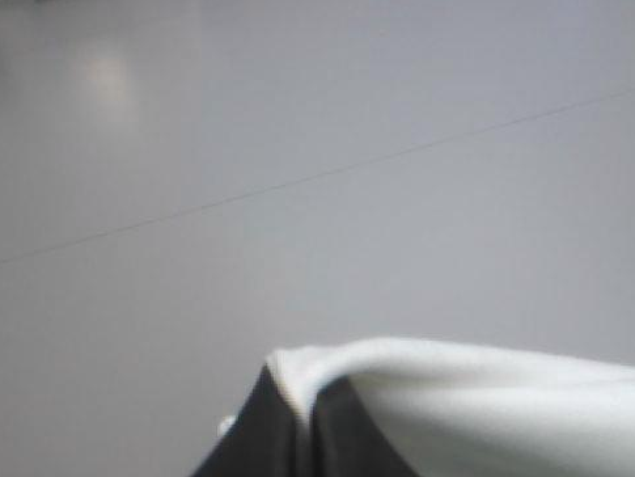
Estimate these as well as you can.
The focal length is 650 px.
How far from the camera would you say the spot at pixel column 330, row 434 is (mm)? Leave out the unit. Answer: 89
The spot at pixel column 379, row 464 — depth (mm)? Leave out the unit. Answer: 82
What's the distance to the spot at pixel column 327, row 476 from the camera position (mm)? Leave out the unit. Answer: 80
What's the camera's distance to the spot at pixel column 316, row 388 (mm)? Leave out the unit. Answer: 103
Range to the spot at pixel column 250, row 426 (mm)? Leave out the unit. Answer: 91
depth from camera for the spot at pixel column 326, row 447
Report lengths in mm. Leave out the unit. Answer: 87
